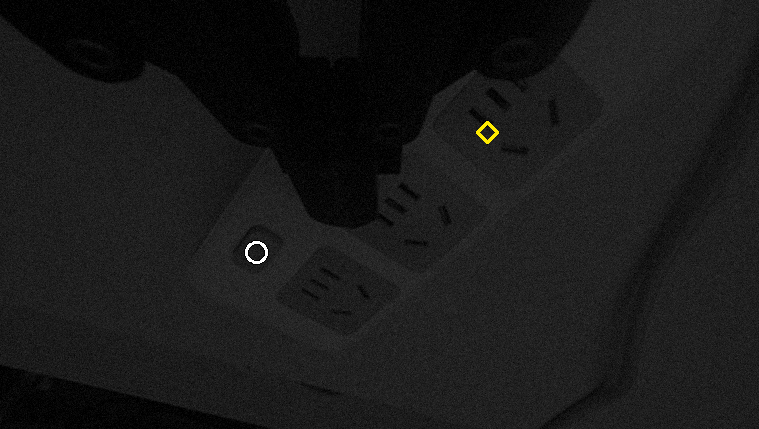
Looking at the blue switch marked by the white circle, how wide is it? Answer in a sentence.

Measured across, the blue switch marked by the white circle comes to 0.5 inches.

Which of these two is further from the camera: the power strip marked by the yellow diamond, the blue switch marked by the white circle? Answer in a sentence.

Between the power strip marked by the yellow diamond and the blue switch marked by the white circle, the greater distance from the camera belongs to the blue switch.

